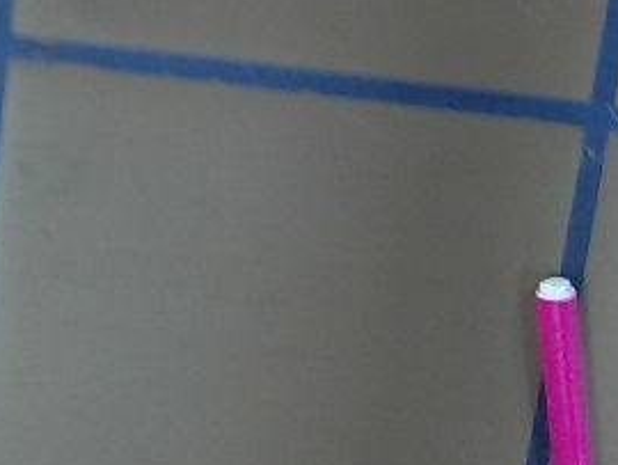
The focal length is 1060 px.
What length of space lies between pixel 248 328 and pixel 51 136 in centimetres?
11.0

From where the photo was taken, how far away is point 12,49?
407 mm

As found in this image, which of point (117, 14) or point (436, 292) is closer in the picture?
point (117, 14)

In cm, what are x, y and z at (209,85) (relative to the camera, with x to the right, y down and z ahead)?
(-3.9, -5.7, 41.3)

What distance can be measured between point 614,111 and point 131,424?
23.2 cm

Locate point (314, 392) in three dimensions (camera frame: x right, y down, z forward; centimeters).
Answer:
(0.2, 6.5, 44.2)

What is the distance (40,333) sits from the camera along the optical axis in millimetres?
431

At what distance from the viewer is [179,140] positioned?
41.7cm

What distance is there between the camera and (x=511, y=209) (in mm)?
429

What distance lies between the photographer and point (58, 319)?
0.43 m

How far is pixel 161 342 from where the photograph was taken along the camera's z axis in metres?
0.43

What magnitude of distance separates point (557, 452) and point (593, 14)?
17.7cm

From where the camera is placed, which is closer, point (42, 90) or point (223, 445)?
point (42, 90)

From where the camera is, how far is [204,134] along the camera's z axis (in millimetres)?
417

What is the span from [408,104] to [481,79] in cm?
3.0

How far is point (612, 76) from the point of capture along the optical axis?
41.9cm

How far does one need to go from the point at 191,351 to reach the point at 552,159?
0.17 meters

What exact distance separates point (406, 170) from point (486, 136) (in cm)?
3.4

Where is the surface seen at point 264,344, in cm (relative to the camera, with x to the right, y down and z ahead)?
(-1.8, 4.5, 43.6)

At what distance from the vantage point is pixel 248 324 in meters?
0.43

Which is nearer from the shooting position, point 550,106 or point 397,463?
point 550,106
